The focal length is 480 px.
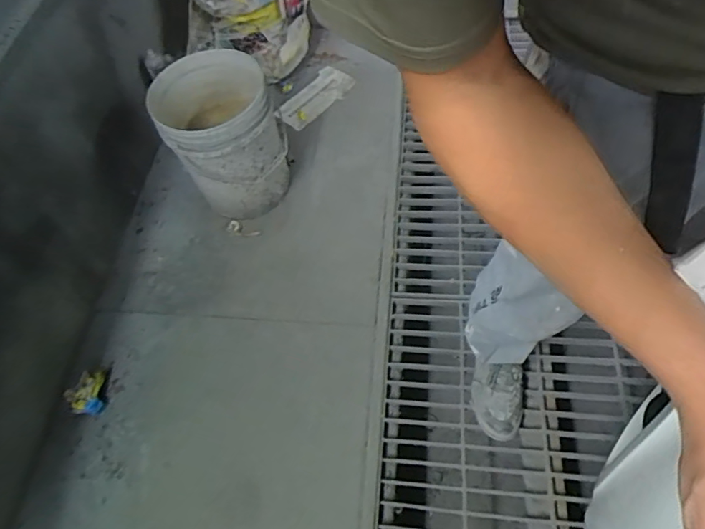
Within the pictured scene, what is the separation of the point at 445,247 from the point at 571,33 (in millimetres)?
1006

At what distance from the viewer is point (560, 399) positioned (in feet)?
3.75

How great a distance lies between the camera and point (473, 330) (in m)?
0.95

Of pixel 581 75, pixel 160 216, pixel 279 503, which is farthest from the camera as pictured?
pixel 160 216

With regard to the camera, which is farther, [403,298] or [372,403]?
[403,298]

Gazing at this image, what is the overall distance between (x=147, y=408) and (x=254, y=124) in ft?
2.44

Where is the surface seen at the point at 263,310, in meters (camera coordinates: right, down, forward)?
(-0.239, 0.122, 1.298)

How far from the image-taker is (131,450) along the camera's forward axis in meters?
1.07

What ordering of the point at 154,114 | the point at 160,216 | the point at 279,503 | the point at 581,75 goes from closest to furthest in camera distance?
the point at 581,75
the point at 279,503
the point at 154,114
the point at 160,216

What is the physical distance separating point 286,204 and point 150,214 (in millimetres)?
407

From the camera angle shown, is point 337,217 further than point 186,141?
Yes

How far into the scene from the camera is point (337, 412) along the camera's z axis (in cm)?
113.2

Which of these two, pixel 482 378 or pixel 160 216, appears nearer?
pixel 482 378

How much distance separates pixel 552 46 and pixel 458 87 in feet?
0.50

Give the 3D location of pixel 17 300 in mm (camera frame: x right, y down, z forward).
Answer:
(-681, 74, 984)

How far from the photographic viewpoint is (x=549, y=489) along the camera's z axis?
3.353ft

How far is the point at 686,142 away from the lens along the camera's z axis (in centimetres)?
39.4

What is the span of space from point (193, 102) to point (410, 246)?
753mm

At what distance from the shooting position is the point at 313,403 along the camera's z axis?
115.2 centimetres

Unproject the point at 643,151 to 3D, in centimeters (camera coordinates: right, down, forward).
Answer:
(26.3, -10.2, 43.8)

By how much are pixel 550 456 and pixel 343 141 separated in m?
1.12

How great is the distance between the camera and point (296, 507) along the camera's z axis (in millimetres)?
1008

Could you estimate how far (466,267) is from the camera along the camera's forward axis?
131.2 cm
